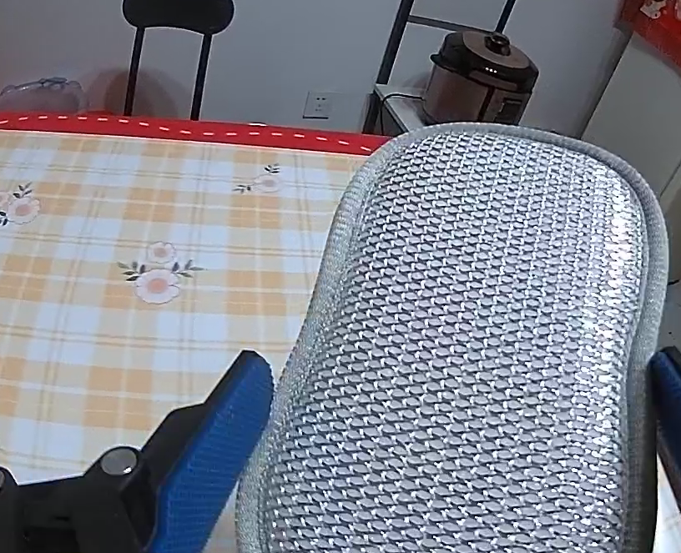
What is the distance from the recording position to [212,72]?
1.34 meters

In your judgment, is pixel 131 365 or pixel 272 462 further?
pixel 131 365

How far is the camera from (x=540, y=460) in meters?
0.10

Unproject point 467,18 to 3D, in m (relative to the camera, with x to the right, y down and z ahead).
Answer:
(0.363, -0.787, 1.396)

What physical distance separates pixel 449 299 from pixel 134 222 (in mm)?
406

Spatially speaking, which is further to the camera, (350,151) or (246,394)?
(350,151)

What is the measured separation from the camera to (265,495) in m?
0.10

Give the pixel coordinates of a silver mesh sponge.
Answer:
[469, 394]

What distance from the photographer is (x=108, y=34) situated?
1150mm

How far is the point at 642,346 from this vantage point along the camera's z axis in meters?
0.10

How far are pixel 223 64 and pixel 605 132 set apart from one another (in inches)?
50.95

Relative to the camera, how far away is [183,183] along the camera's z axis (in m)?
0.51

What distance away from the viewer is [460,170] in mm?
140

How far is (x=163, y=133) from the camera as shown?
562mm

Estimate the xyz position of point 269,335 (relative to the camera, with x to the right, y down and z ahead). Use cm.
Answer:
(-5.7, 4.6, 40.1)

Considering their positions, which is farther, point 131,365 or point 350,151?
point 350,151

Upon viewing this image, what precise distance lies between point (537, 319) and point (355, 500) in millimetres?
58

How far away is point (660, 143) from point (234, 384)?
1.67 meters
